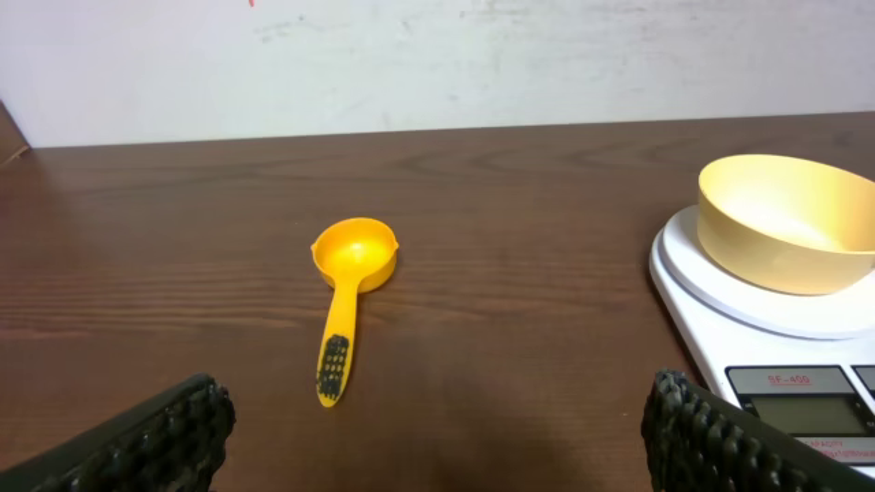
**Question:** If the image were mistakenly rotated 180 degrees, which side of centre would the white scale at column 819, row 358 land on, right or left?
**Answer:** Left.

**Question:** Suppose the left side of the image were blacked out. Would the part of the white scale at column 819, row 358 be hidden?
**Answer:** No.

